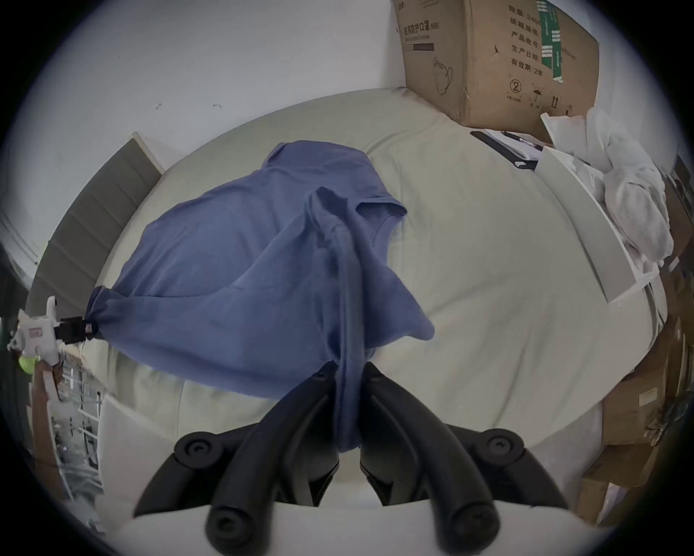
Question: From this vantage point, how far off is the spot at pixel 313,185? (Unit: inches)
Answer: Close to 11.3in.

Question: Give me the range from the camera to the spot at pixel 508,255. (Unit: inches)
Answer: 7.4in, roughly.

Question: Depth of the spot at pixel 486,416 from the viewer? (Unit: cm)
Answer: Roughly 12.3cm.

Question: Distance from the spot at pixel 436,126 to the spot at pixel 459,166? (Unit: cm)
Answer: 19.0cm or so.

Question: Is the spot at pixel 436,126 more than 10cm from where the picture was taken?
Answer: yes

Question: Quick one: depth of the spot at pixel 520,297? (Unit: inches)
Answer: The spot at pixel 520,297 sits about 6.5in away.

